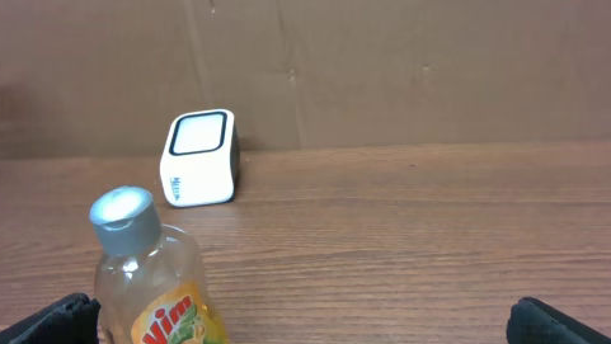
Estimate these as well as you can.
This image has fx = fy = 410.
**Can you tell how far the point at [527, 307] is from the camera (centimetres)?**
8.7 cm.

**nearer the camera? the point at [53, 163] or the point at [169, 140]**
The point at [169, 140].

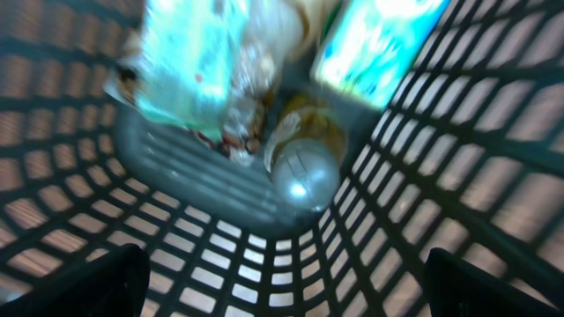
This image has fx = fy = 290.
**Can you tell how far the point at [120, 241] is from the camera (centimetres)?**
22.3 cm.

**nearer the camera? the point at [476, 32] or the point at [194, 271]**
The point at [476, 32].

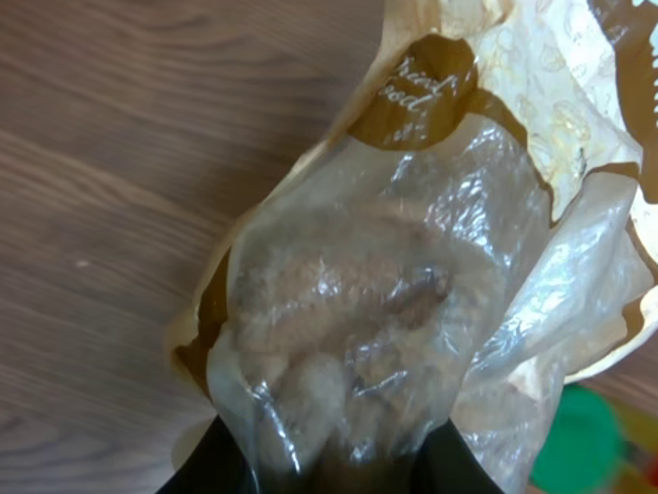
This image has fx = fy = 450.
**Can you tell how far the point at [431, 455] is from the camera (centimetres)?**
6.3 cm.

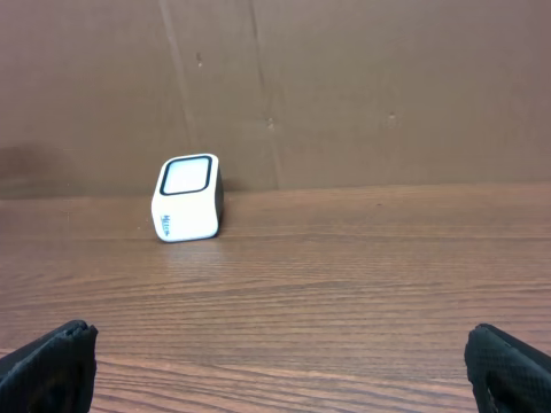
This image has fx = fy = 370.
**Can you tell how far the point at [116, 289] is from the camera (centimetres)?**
45.2 cm.

